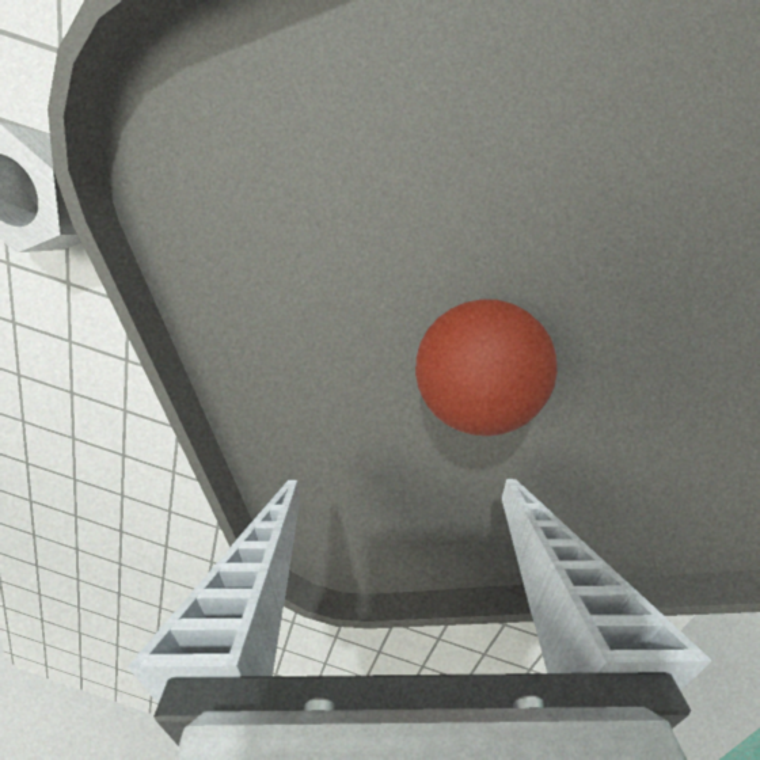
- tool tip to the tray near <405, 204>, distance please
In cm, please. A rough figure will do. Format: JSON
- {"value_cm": 9}
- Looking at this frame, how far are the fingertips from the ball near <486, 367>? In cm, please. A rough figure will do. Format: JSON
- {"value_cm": 5}
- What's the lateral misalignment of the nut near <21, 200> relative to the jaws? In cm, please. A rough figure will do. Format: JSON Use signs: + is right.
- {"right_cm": -13}
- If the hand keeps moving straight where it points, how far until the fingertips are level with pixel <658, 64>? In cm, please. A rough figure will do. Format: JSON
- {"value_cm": 4}
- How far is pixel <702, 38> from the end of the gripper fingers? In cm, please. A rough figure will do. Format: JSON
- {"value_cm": 14}
